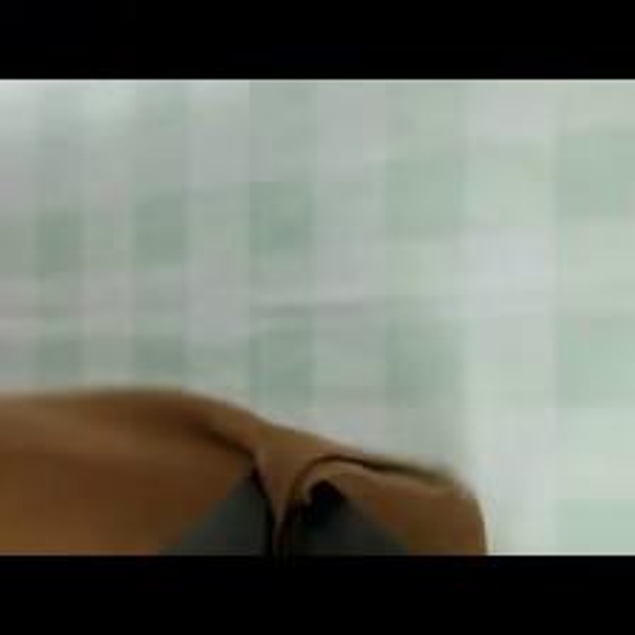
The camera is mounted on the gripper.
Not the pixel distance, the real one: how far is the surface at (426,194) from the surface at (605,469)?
Around 6.1 inches, point to point.
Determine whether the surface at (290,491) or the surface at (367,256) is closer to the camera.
I'd say the surface at (290,491).
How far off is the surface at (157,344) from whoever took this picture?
Looks like 15.6 inches.
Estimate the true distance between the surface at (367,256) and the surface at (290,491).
7.6 inches
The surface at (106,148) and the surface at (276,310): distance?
About 6.3 inches, straight-line.
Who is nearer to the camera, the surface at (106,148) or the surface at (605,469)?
Looks like the surface at (605,469).
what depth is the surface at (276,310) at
14.4 inches, roughly.
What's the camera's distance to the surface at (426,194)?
The camera is 12.9 inches from the surface at (426,194).
